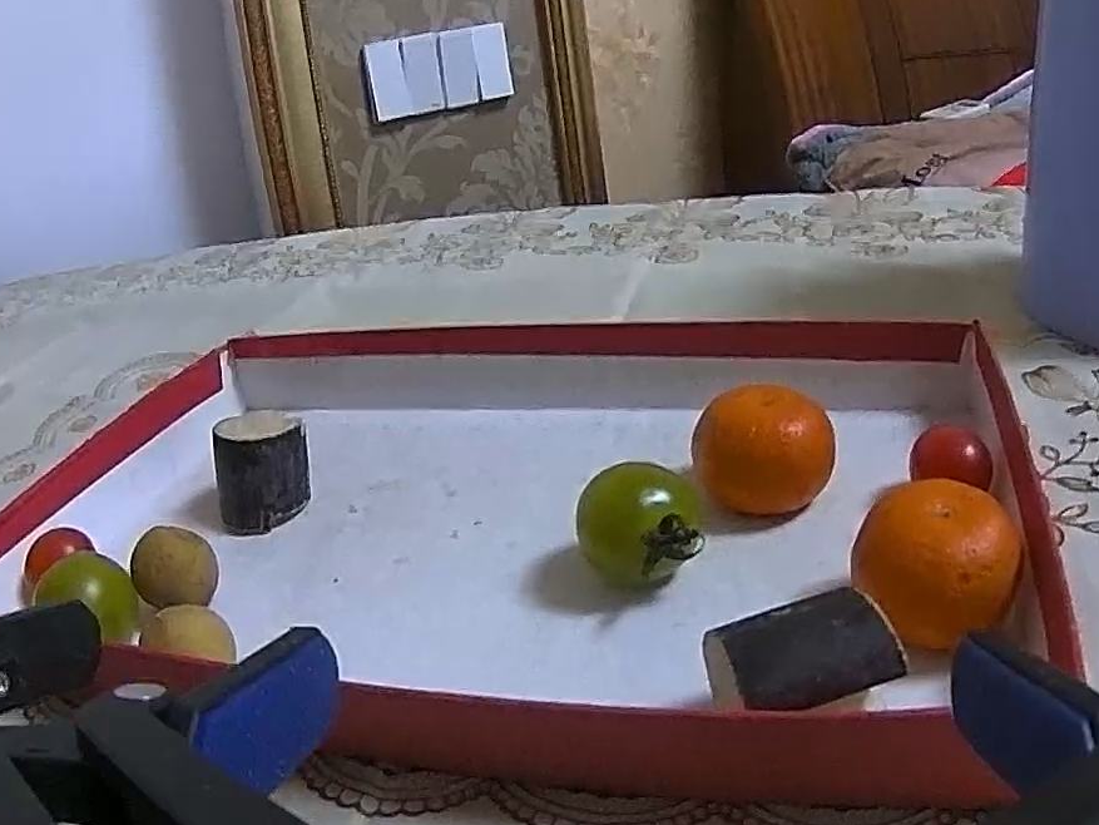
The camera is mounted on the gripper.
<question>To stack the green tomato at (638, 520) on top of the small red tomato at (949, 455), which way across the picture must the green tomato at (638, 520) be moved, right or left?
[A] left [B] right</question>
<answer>B</answer>
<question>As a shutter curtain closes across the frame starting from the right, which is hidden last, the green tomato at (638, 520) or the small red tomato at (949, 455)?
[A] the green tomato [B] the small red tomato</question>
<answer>A</answer>
